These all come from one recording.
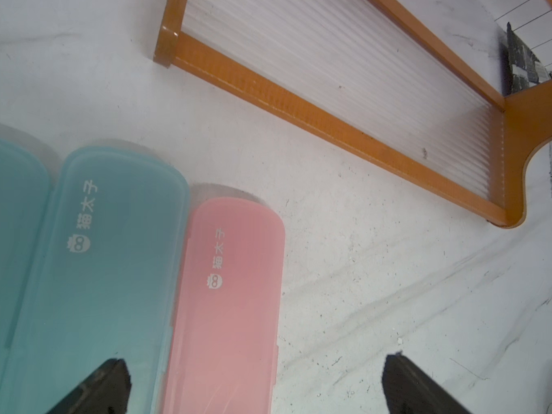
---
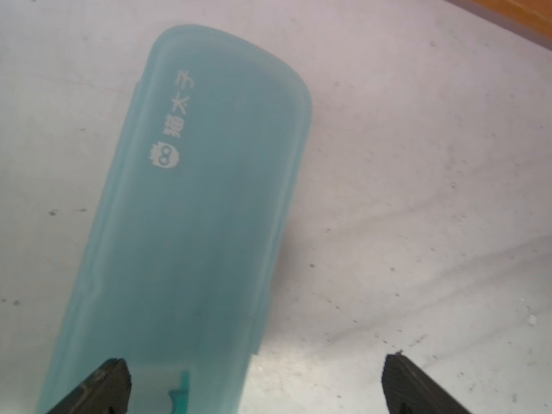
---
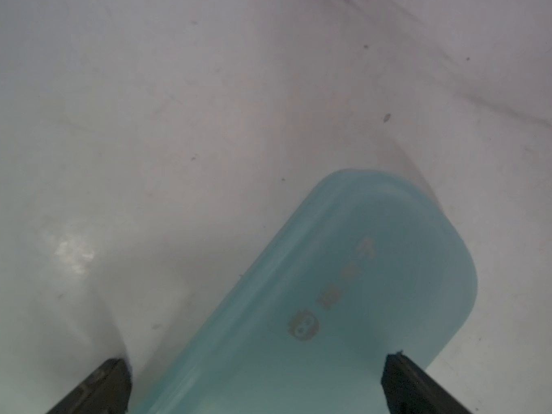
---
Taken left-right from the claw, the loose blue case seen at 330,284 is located 0.03 metres right.
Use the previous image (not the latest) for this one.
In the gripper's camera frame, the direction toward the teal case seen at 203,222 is up.
